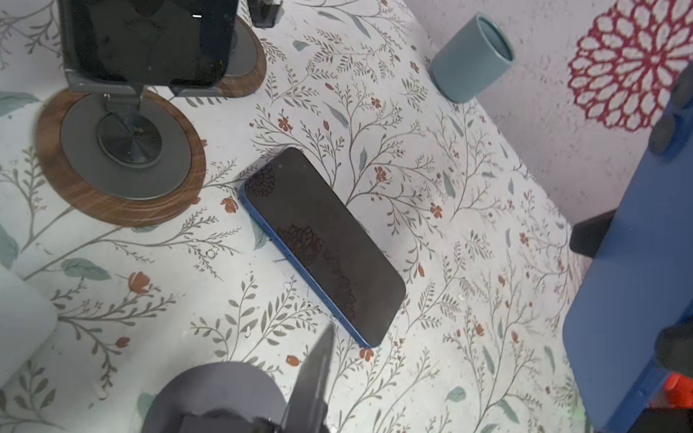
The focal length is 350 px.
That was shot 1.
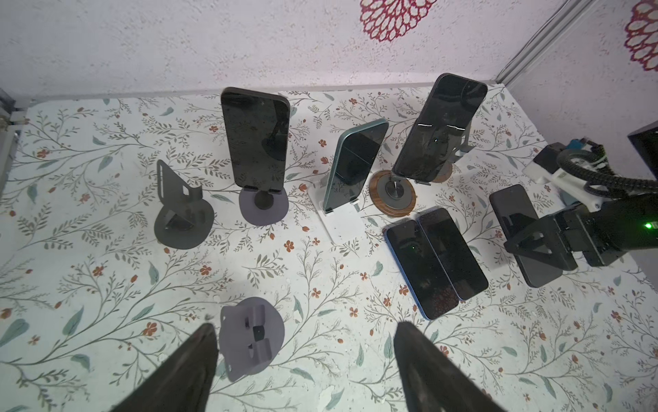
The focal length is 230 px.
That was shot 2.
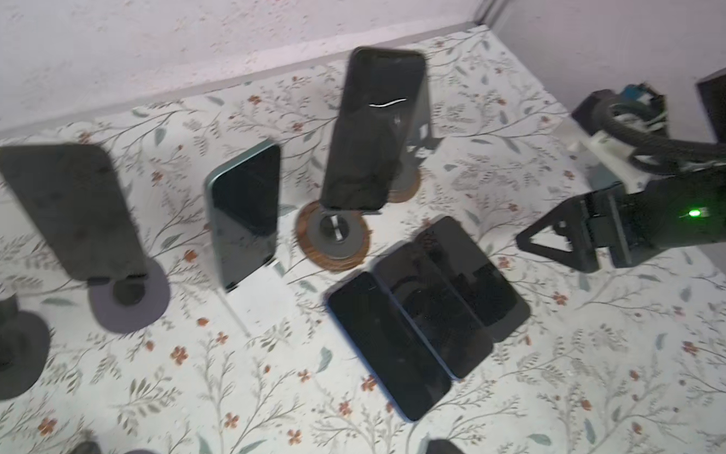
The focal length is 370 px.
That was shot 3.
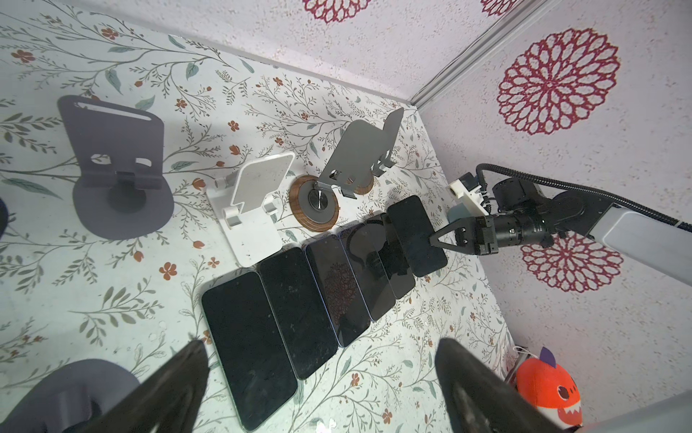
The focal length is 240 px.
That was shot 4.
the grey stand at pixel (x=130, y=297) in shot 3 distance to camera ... 33.5cm
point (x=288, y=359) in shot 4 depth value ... 29.5cm
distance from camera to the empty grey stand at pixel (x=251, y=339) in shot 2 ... 25.8cm
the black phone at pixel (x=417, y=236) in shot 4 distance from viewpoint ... 49.2cm
